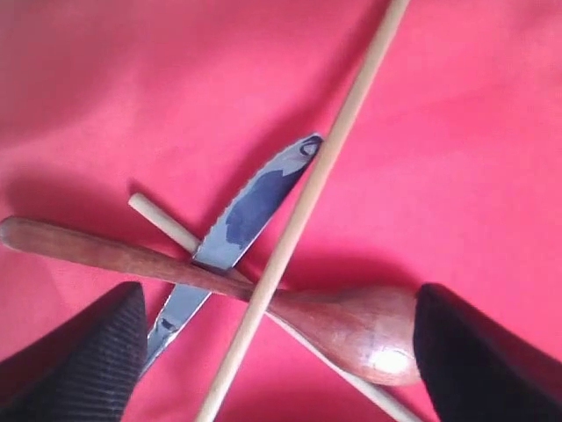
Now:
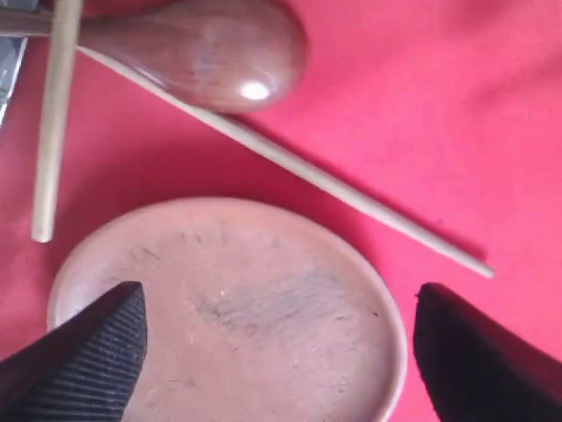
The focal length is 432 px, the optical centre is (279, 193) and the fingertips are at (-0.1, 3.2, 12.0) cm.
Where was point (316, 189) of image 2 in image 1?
out of view
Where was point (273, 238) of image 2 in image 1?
out of view
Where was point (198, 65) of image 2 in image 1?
[364, 349]
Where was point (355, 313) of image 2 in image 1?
out of view
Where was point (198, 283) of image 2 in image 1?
out of view
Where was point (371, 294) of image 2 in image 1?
out of view
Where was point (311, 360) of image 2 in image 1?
out of view
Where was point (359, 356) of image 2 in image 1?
out of view
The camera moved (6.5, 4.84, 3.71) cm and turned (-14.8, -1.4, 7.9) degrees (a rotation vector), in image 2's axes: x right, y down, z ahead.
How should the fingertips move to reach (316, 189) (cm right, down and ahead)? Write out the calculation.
In image 1: out of view, so can't triangulate
Depth ~ 16.0 cm
Right of the camera = (x - centre x) * depth / focal length = (316 - 279) * 16.0 / 432 = 1.4 cm
Down from the camera = (y - centre y) * depth / focal length = (189 - 193) * 16.0 / 432 = -0.1 cm
From the fingertips = (right, down, depth) - fingertips = (1.4, -0.1, 16.0) - (-0.1, 3.2, 12.0) = (1.5, -3.3, 4.0) cm
If I closed now, would that point be between the fingertips? no
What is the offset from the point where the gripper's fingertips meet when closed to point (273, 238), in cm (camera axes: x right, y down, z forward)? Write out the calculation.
In image 1: out of view, so can't triangulate
Depth ~ 16.2 cm
Right of the camera = (x - centre x) * depth / focal length = (273 - 279) * 16.2 / 432 = -0.2 cm
Down from the camera = (y - centre y) * depth / focal length = (238 - 193) * 16.2 / 432 = 1.7 cm
From the fingertips = (right, down, depth) - fingertips = (-0.2, 1.7, 16.2) - (-0.1, 3.2, 12.0) = (-0.1, -1.5, 4.2) cm
If I closed now, would that point be between the fingertips? no
